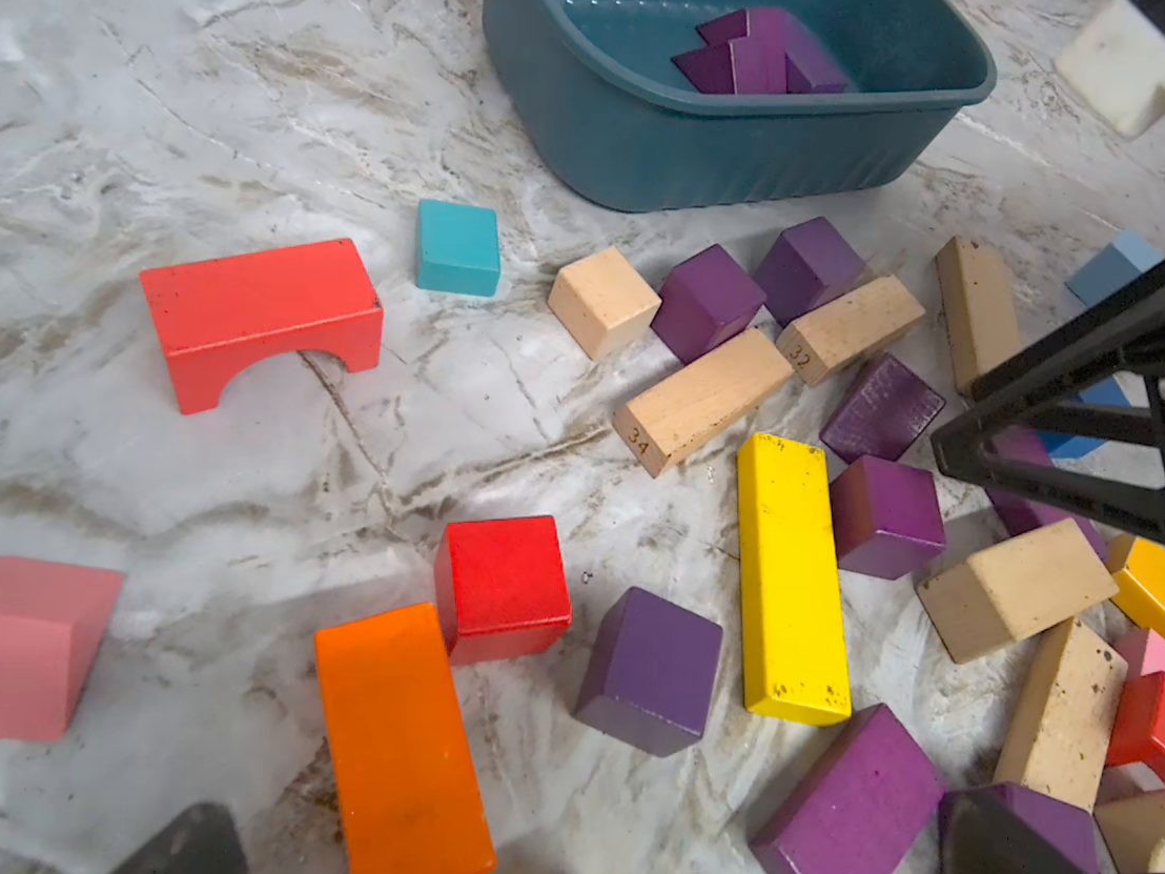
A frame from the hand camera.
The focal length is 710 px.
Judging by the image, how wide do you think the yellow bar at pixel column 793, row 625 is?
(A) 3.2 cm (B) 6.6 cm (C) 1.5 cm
A
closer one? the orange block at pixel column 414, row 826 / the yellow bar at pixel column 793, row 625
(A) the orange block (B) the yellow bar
A
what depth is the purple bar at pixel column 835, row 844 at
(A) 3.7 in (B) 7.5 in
B
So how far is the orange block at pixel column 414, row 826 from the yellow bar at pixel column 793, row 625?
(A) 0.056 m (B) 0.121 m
B
